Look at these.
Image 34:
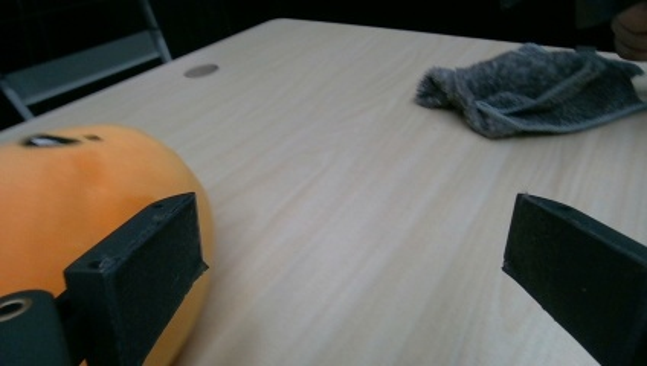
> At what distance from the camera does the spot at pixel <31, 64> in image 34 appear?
1.637 m
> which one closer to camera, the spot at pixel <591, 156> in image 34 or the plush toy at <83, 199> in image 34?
The plush toy at <83, 199> in image 34
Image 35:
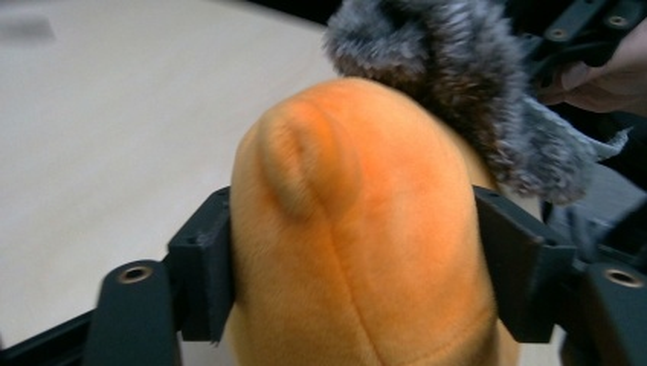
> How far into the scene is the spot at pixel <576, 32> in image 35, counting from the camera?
0.144 m
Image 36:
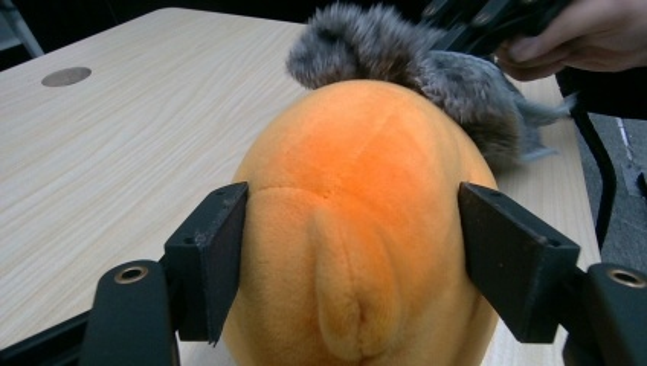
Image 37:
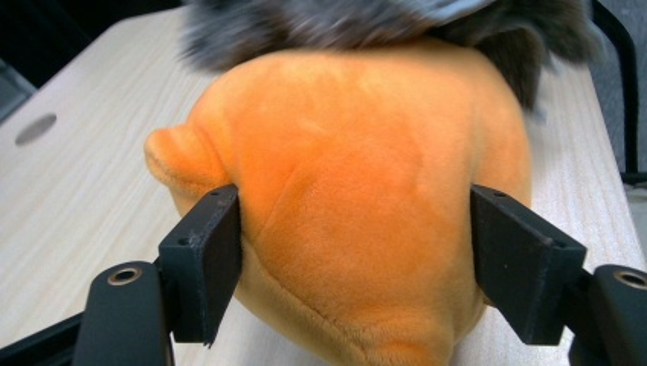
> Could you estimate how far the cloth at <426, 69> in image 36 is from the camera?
0.156 m
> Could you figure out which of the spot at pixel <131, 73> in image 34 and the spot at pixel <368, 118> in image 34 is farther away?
The spot at pixel <131, 73> in image 34
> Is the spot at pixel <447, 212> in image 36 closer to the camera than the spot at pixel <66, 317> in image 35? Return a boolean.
True
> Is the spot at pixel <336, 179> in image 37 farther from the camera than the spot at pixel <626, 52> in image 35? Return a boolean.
False
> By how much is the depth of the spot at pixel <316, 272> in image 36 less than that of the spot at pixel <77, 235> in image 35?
0.104 m
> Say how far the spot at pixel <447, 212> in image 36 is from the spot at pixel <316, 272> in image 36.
0.039 m
